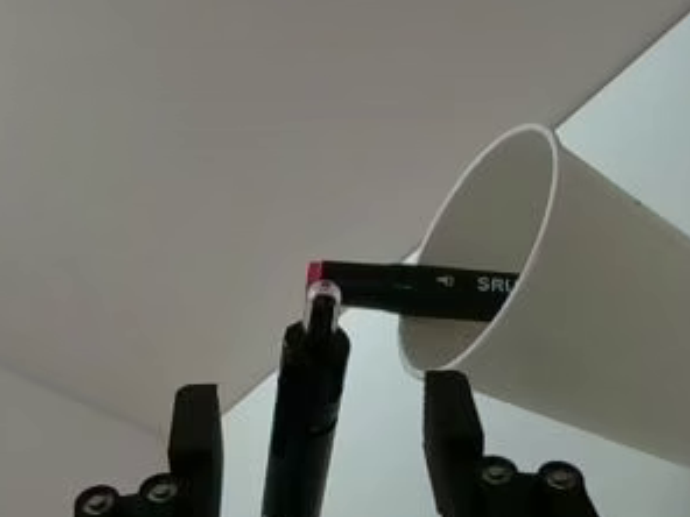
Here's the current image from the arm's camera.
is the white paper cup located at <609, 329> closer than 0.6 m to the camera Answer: yes
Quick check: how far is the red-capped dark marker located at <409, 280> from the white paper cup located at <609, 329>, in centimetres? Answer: About 7.8 cm, straight-line.
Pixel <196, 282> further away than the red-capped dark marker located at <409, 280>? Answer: yes
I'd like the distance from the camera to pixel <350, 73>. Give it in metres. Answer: It's roughly 0.563 m from the lens.
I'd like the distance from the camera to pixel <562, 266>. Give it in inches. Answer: About 10.1 in.
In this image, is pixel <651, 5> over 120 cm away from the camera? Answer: no
